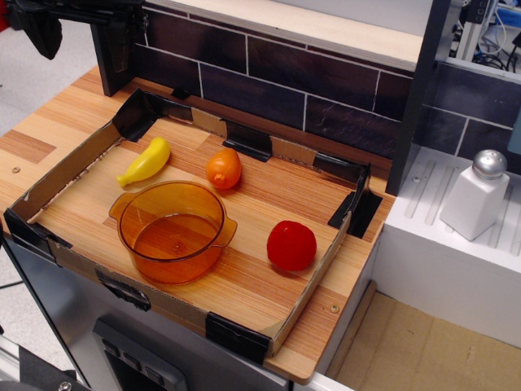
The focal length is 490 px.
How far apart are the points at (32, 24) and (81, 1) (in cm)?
5.1
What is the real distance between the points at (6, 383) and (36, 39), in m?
0.242
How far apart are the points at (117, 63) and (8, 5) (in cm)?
8.3
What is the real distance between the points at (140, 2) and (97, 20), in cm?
4.0
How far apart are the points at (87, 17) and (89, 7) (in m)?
0.007
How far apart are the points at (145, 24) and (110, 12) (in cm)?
2.6
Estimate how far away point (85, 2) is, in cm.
32.9
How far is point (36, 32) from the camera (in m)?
0.359
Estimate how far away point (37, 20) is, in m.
0.352
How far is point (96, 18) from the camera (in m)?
0.348
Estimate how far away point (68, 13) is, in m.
0.349
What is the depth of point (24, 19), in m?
0.349
